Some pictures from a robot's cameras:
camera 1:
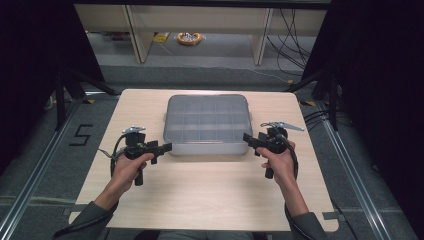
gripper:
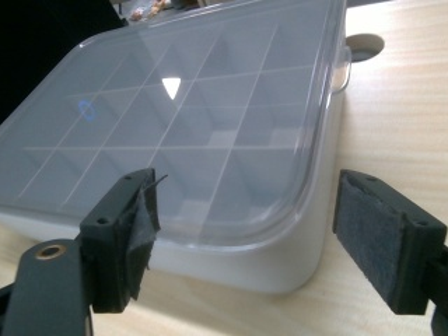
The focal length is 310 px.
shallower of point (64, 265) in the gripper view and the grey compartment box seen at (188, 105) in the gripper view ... point (64, 265) in the gripper view
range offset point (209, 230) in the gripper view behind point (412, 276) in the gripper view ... 7.0 cm
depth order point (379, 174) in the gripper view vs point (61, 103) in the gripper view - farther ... point (61, 103) in the gripper view
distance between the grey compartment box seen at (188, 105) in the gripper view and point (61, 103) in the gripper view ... 16.3 cm
